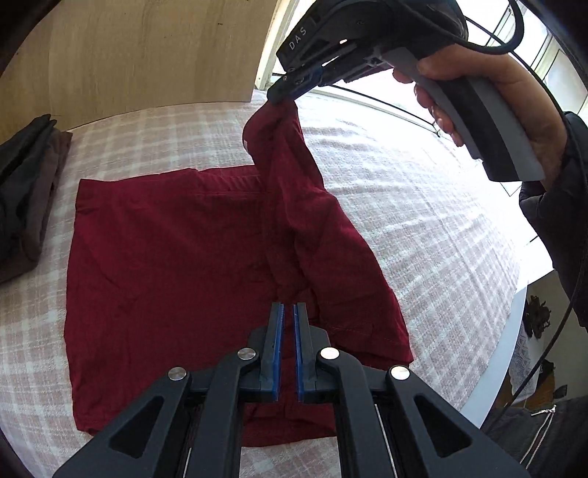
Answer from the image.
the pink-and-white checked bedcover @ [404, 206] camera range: 0.320 m
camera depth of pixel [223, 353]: 0.144 m
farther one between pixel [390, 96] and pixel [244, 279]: pixel [390, 96]
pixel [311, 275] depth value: 0.169 m
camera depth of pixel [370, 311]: 0.150 m
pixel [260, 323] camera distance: 0.164 m
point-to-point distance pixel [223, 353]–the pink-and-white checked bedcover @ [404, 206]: 0.320 m
